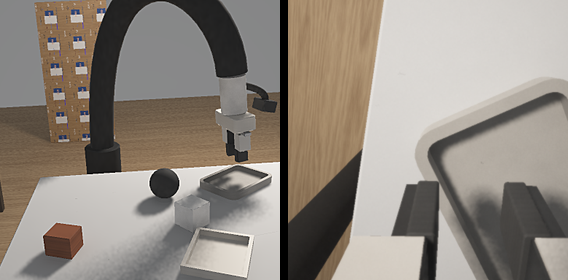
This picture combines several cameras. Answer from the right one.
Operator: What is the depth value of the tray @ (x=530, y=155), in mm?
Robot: 133mm
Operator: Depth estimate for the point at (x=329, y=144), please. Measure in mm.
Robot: 943mm
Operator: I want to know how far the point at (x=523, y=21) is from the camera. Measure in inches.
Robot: 4.4in
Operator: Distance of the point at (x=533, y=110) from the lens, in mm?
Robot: 124mm
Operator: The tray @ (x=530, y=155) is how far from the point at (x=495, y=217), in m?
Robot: 0.045m
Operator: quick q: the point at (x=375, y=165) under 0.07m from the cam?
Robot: nope
